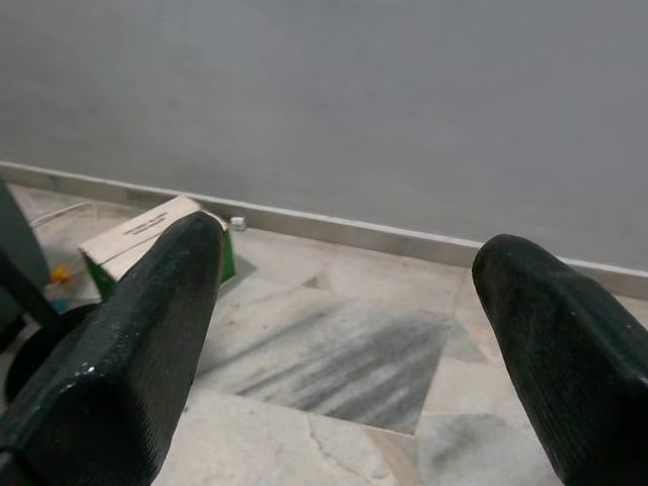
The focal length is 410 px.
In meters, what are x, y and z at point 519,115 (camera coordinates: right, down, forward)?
(0.395, -0.253, 0.832)

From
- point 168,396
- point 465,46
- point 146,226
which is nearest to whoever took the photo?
point 168,396

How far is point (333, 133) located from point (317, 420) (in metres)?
0.624

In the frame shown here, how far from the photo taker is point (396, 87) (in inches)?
33.59

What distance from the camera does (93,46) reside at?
0.932m

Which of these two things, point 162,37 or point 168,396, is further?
point 162,37

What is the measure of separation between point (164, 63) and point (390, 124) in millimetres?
525

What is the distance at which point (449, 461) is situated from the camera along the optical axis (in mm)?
786

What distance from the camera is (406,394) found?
0.872 m

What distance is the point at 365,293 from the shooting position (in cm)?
105.1

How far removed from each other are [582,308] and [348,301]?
0.979 metres

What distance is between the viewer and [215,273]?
3.61 inches

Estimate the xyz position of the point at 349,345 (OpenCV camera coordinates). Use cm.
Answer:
(5.7, 24.3, 94.9)

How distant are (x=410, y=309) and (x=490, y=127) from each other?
458 mm

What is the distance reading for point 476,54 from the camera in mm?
793

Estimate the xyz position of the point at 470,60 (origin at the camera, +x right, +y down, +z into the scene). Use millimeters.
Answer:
(283, -352, 800)

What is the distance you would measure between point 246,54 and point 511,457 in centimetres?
97.0

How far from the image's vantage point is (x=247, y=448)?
80.0 cm

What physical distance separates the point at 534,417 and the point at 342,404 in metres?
0.841

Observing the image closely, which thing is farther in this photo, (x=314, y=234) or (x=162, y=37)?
(x=314, y=234)

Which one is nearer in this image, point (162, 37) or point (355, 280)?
point (162, 37)

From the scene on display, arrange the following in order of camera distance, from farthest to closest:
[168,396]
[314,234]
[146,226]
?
1. [314,234]
2. [146,226]
3. [168,396]

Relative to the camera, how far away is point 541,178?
901 millimetres
